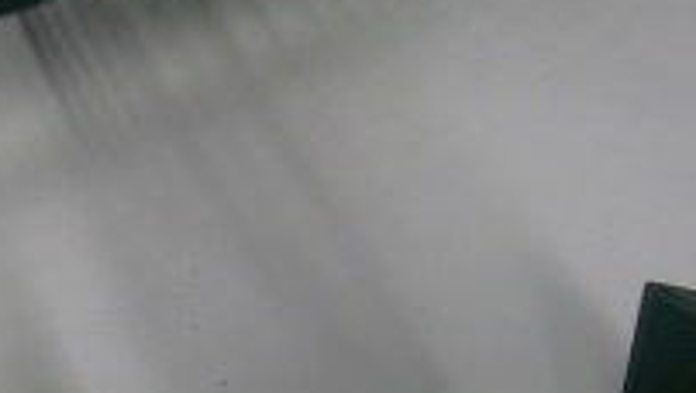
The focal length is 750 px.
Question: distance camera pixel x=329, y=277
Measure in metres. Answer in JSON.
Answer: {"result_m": 0.133}

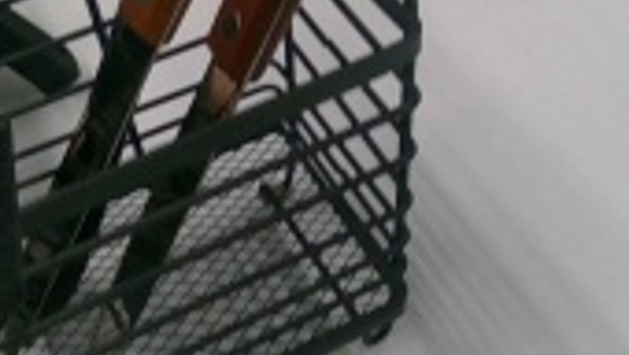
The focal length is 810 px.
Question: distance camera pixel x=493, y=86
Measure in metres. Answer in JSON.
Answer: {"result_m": 0.314}

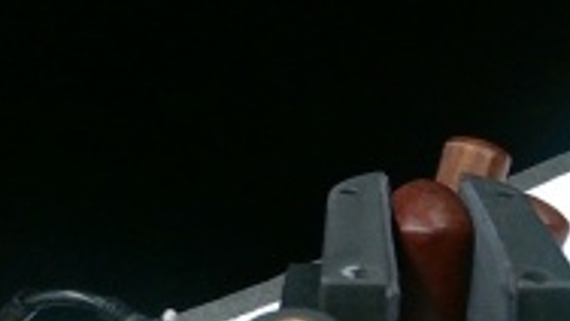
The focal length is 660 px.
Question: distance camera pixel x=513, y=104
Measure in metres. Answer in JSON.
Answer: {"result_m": 1.103}

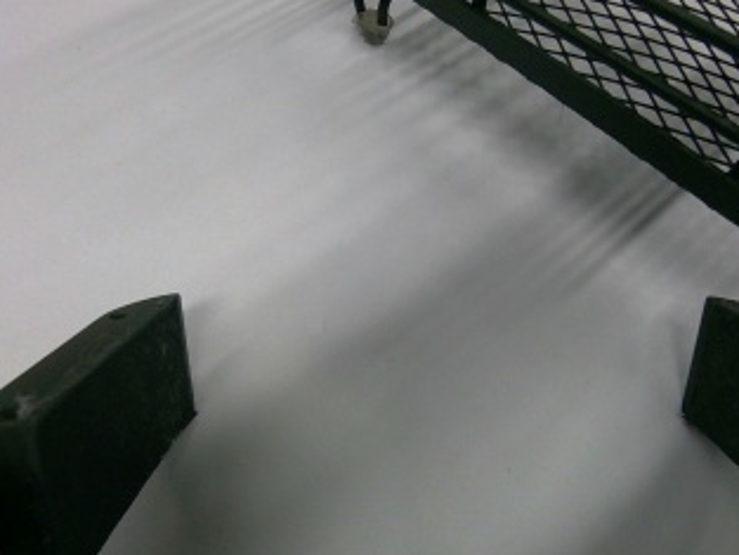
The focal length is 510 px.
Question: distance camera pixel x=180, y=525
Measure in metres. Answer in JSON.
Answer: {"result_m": 0.105}

